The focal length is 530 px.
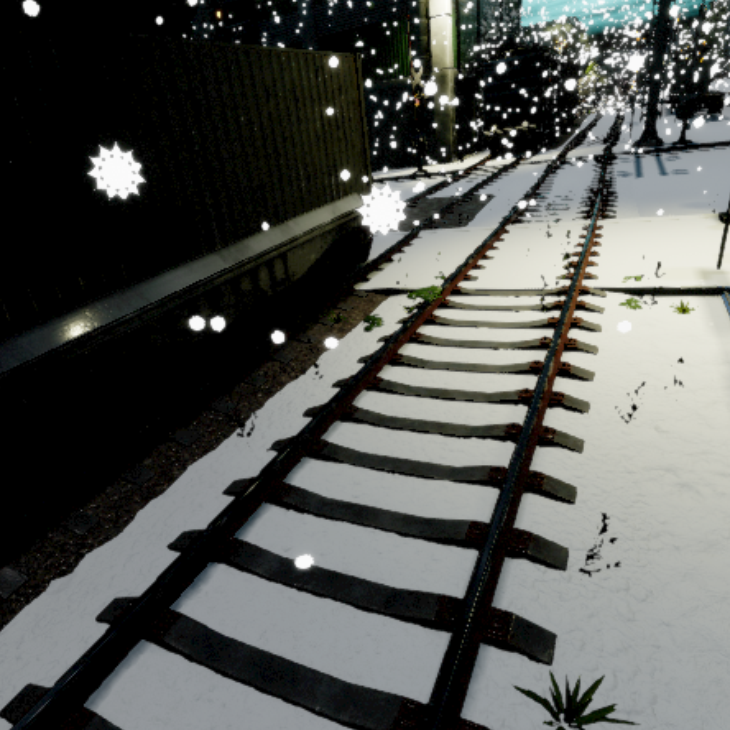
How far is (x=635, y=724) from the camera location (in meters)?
2.63

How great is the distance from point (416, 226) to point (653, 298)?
9424 millimetres

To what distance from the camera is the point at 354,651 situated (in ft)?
10.6

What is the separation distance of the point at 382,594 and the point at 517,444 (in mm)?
1876

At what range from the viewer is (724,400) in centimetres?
571

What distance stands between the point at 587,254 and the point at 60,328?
947 cm

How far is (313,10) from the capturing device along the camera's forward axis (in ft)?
107

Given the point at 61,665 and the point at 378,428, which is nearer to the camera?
the point at 61,665

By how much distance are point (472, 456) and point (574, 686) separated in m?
2.32

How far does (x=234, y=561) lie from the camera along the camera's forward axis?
3940 mm

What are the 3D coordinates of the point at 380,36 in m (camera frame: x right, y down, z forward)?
(0.76, -18.86, 32.02)

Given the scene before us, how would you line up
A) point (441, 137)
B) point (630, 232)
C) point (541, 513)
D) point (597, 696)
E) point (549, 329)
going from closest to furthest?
point (597, 696) < point (541, 513) < point (549, 329) < point (630, 232) < point (441, 137)

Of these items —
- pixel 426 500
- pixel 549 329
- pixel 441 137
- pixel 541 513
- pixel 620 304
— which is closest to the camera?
pixel 541 513

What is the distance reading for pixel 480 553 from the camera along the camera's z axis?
11.7 ft

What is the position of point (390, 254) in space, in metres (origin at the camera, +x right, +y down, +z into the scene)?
(0.56, -2.60, 12.87)

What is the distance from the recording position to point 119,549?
175 inches

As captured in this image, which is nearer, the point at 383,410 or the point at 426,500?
the point at 426,500

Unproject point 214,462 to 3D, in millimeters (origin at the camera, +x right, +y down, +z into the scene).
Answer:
(-1655, 1084, 5584)

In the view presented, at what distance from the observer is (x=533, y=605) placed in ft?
11.3

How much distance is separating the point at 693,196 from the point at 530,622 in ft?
54.1

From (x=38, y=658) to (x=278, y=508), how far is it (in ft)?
6.78

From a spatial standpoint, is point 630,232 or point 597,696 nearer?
point 597,696

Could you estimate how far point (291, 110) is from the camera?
28.2ft
